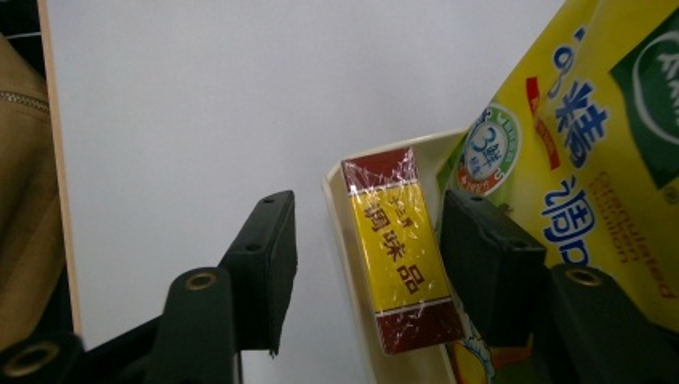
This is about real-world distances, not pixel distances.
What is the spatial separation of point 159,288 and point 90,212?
0.068 meters

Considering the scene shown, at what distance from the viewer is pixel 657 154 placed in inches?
2.66

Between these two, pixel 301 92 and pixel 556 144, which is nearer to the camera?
pixel 556 144

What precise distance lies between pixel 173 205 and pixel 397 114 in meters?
0.165

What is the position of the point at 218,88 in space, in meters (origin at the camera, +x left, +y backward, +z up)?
(0.086, -0.248, 0.075)

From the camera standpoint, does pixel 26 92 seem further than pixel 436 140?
Yes

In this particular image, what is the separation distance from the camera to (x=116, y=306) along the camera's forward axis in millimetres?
206

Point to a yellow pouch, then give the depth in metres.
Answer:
(577, 144), 0.095 metres

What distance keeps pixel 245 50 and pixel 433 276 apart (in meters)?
0.217

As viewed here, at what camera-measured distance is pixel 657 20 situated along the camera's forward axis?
7.2 centimetres

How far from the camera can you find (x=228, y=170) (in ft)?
0.762

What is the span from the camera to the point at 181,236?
0.720 ft

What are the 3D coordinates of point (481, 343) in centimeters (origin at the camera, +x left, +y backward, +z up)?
(-5.5, -13.3, -5.8)

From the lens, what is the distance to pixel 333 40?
0.867 feet

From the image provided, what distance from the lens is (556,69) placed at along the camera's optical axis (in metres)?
0.117

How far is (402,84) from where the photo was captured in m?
0.258

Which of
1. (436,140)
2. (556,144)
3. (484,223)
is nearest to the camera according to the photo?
(484,223)

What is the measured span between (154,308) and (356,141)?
0.543 ft

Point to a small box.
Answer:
(401, 247)
